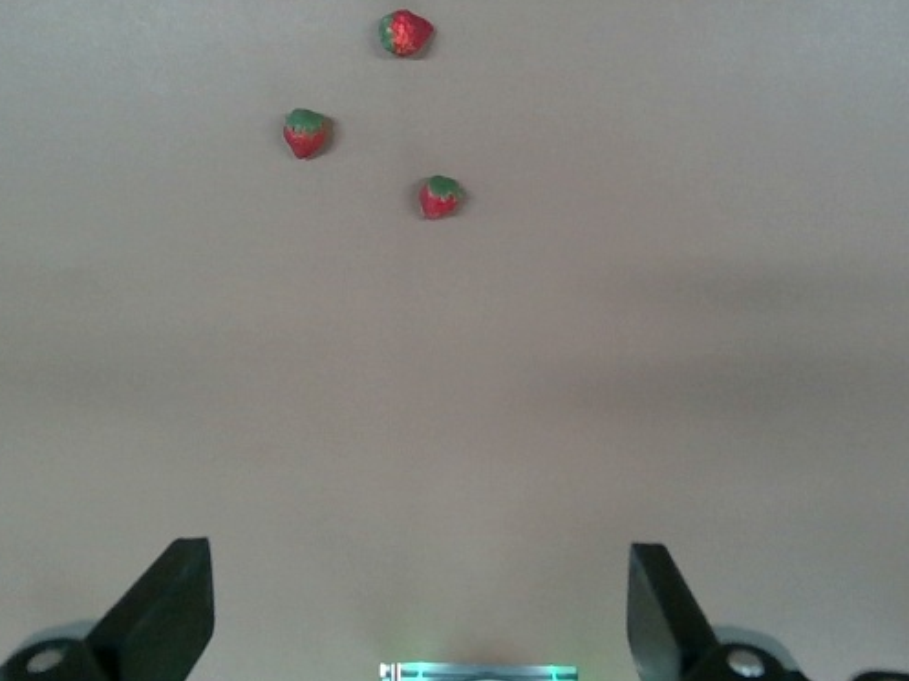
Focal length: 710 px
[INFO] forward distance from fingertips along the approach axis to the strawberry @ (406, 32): 38.1 cm
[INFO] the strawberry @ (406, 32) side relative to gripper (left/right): left
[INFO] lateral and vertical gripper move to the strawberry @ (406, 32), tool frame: left 3.5 cm, up 21.3 cm
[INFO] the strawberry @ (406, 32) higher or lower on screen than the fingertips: higher
